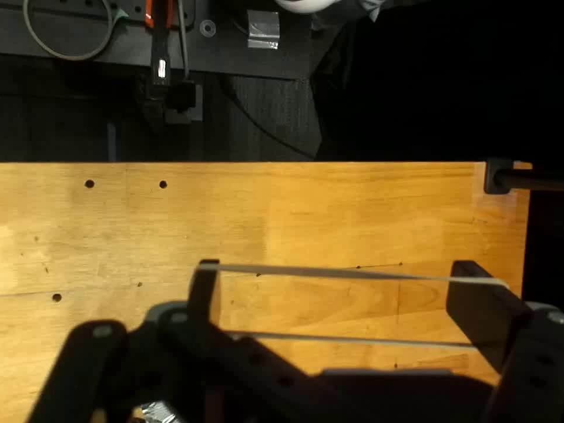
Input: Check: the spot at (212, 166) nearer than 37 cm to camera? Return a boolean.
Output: false
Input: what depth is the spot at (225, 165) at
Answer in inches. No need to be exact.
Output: Depth: 20 in.
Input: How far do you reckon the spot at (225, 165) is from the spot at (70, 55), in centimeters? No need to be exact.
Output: I'd say 20 cm.
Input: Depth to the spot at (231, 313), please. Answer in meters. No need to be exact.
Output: 0.53 m or so.
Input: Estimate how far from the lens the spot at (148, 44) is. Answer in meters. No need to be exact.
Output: 0.45 m or so.
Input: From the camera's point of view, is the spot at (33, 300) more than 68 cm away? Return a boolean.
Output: false
